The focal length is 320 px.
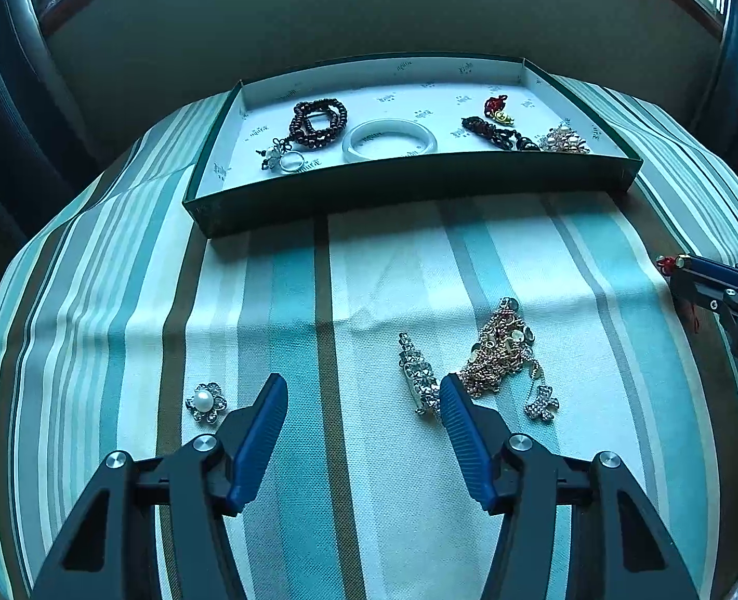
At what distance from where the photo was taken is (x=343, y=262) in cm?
16.6

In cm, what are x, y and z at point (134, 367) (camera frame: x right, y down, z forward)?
(-13.3, 3.8, 14.3)

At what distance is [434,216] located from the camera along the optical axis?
0.179 m

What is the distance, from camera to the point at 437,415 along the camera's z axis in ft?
0.401

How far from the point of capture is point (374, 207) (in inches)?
7.30

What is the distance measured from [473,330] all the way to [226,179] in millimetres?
203

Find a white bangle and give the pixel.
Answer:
[390, 140]

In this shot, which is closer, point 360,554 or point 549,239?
point 360,554

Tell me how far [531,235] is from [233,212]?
17.4 cm

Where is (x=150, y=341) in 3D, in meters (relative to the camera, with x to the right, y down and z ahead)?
(-0.123, 0.023, 0.149)

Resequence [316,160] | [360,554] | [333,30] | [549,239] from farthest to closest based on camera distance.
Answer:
[333,30], [316,160], [549,239], [360,554]

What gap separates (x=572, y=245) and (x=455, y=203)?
3.08 inches

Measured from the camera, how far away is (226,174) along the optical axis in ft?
0.714

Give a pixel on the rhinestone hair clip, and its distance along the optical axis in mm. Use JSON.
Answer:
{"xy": [417, 379], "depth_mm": 123}

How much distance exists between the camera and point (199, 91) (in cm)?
52.0

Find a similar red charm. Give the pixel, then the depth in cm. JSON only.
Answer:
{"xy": [498, 108], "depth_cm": 23.1}

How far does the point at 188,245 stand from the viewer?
7.30 inches

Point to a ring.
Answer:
[292,161]

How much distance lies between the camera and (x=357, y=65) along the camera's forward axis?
0.265 metres

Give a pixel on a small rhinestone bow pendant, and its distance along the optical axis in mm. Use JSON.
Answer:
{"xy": [542, 402], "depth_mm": 119}

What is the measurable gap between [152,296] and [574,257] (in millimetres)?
257

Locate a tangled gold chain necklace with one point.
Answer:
[500,355]

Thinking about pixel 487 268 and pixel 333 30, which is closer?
pixel 487 268
